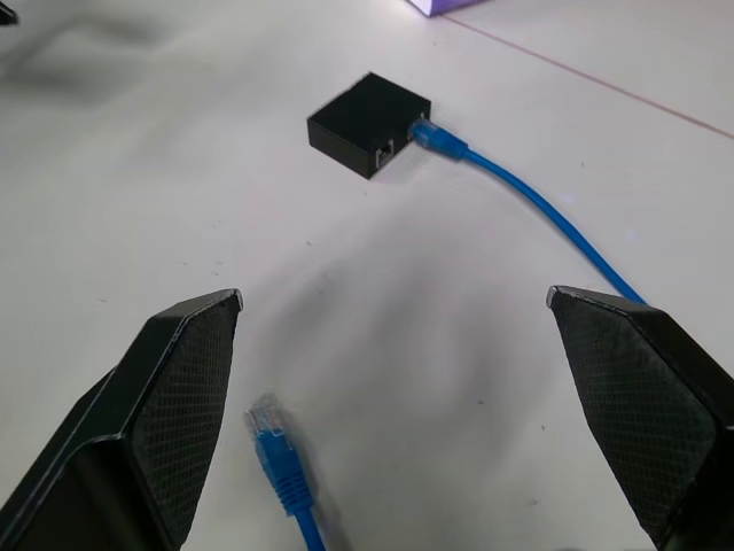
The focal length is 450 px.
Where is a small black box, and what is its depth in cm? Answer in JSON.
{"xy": [360, 129], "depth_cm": 22.7}
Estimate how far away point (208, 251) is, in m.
0.206
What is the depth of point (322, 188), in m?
0.227
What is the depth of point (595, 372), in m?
0.084
